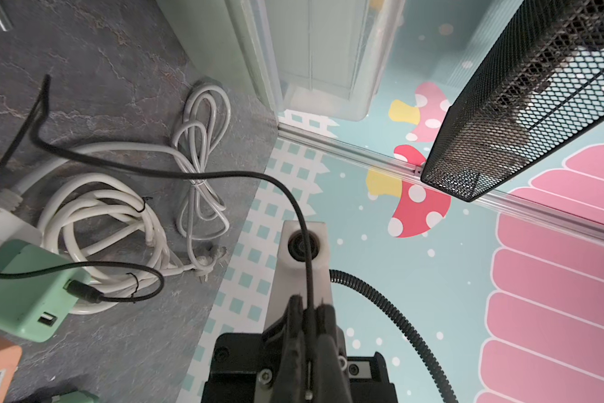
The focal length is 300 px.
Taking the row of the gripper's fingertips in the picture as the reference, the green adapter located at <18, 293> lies above it.
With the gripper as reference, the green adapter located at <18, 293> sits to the left.
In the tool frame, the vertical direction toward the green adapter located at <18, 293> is down.
